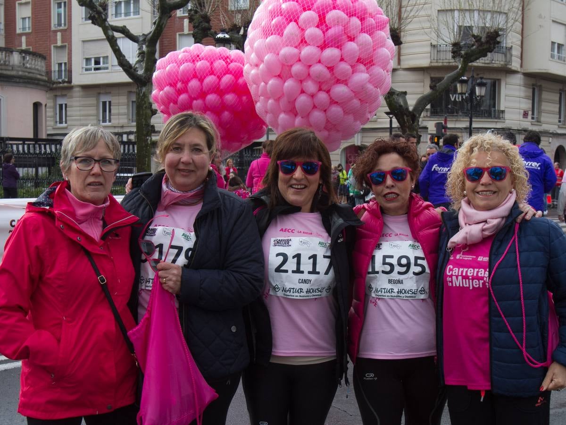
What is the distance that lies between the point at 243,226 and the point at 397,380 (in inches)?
41.0

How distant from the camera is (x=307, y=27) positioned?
147 inches

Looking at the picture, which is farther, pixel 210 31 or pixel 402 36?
pixel 402 36

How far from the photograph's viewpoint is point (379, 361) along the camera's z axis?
9.15 feet

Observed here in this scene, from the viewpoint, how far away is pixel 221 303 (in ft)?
8.08

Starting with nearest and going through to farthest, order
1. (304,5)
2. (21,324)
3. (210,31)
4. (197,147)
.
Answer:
(21,324), (197,147), (304,5), (210,31)

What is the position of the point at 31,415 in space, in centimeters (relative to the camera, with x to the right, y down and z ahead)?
(-96, 78, 231)

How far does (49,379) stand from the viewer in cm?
232

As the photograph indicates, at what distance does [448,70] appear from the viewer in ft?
93.3

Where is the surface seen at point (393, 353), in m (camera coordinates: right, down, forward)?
(0.51, 0.65, 2.76)

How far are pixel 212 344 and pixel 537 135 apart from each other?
6716mm

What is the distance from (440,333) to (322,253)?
2.09ft

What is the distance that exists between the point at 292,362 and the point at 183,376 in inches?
21.2

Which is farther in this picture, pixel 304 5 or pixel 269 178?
pixel 304 5

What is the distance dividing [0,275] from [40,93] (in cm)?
3173

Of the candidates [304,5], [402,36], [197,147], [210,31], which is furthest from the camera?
[402,36]

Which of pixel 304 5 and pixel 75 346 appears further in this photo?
pixel 304 5

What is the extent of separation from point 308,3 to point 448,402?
247 cm

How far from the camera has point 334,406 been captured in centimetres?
454

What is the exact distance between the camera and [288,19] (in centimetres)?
377

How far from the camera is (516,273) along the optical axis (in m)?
2.48

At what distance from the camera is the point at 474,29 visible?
26149mm

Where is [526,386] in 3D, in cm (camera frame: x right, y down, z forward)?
(101, 72, 247)
